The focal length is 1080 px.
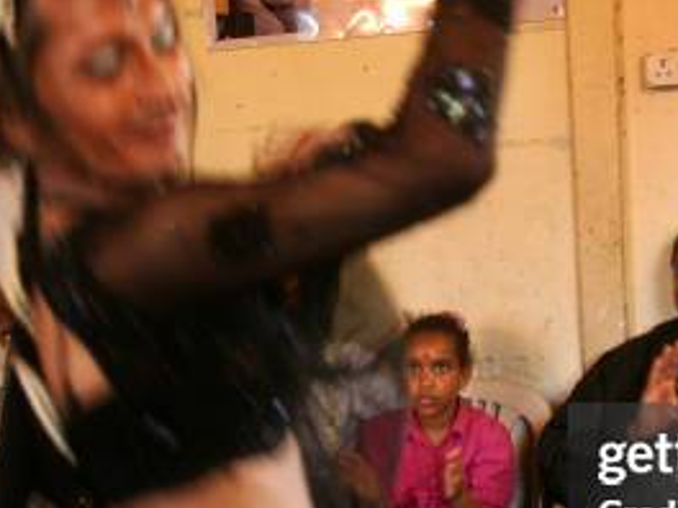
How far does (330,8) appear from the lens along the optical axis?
237cm

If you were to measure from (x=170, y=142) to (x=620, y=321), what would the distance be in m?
1.77

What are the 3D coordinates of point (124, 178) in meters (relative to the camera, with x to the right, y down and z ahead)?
(-0.12, -0.04, 0.60)

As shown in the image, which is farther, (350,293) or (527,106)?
(527,106)

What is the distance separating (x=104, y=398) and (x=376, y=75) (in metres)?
1.72

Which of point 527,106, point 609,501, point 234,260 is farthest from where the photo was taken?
point 527,106

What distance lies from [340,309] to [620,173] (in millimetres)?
1630

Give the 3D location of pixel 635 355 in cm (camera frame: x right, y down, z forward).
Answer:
(58, 20, 206)

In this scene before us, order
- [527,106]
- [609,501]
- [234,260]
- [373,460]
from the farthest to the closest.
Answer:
[527,106] > [609,501] > [373,460] > [234,260]

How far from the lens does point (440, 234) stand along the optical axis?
235cm

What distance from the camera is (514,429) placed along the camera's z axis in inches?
85.4

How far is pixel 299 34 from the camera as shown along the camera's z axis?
7.92ft

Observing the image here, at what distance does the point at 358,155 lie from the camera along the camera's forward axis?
1.96 ft

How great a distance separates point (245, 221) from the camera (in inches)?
23.1

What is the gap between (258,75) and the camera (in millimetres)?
2431

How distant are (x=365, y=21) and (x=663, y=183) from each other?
28.2 inches

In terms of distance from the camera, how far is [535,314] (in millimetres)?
2313

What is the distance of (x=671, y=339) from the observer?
204cm

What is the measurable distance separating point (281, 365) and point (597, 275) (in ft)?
5.52

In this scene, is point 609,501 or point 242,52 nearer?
point 609,501

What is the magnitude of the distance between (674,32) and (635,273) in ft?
1.63

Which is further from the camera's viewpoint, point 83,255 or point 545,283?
point 545,283

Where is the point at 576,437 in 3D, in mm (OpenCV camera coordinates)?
(449, 347, 1997)
